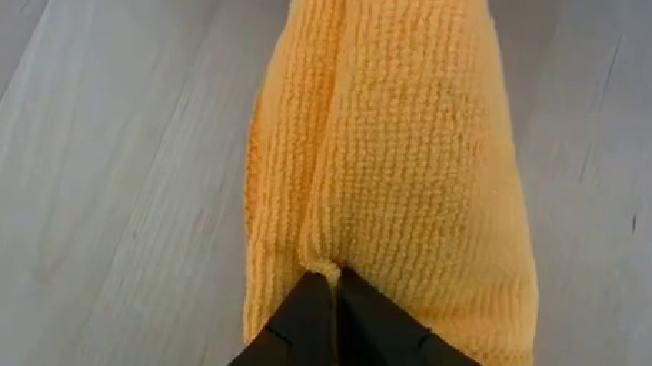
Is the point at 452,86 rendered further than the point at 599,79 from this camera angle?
No

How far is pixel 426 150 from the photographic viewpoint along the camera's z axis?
0.331 ft

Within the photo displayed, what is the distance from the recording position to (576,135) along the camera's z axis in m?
0.132

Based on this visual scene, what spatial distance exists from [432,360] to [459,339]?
0.139 ft

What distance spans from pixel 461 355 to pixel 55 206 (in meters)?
0.106

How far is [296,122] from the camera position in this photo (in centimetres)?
10.7

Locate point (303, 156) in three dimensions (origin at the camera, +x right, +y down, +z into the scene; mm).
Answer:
(-5, -6, 106)

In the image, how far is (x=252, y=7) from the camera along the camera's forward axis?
0.439 ft

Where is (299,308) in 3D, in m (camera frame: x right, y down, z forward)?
(-0.005, 0.022, 0.081)

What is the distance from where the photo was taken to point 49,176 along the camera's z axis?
4.68 inches

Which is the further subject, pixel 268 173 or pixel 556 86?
pixel 556 86

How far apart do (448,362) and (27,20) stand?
140 millimetres

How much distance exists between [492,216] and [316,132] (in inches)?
1.68

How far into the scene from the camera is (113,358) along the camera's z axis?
0.110 metres

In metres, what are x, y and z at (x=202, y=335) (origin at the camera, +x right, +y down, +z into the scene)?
(-0.031, 0.038, 0.112)

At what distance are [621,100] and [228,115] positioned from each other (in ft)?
0.354

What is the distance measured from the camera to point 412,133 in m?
0.101

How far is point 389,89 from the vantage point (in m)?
0.102

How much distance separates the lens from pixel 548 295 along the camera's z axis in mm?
121

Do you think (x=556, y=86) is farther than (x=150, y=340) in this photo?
Yes

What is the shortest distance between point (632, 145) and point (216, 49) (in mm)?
117
